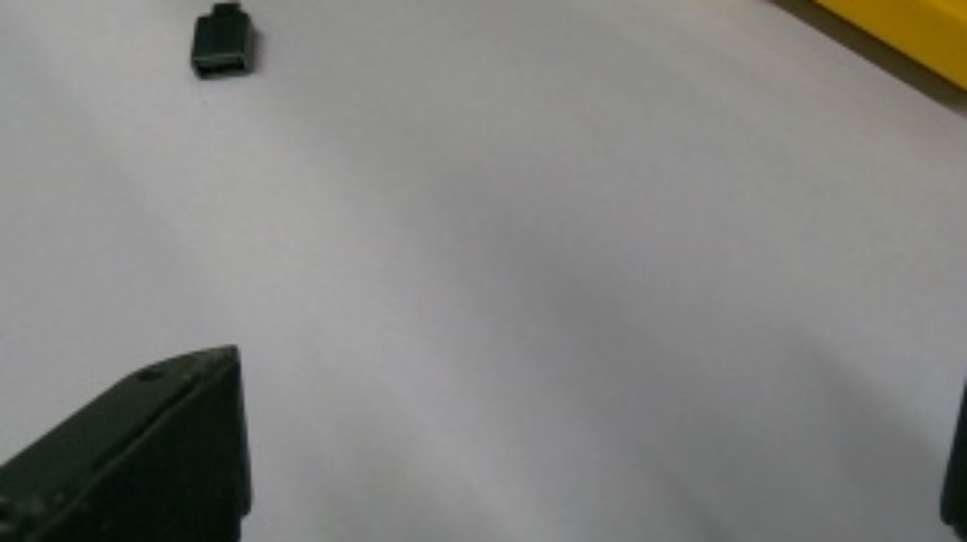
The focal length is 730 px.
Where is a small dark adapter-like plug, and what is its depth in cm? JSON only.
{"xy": [222, 41], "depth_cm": 19.1}
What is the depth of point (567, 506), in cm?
13.3
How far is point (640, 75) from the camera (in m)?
0.195
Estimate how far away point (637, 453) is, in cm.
13.8
